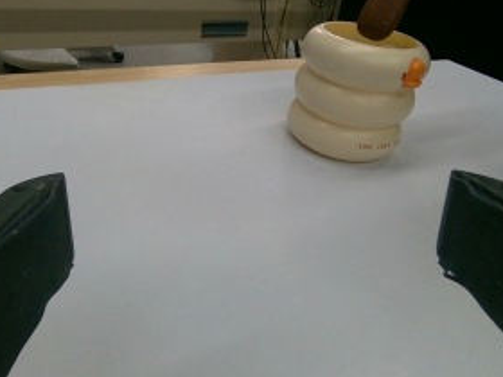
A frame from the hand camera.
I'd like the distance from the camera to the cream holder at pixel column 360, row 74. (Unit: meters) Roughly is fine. 0.29 meters
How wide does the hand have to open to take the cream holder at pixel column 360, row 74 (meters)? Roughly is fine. 0.10 meters
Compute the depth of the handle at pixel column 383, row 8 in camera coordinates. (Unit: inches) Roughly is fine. 12 inches
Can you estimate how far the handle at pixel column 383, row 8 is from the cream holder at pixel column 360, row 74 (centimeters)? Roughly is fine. 6 centimeters
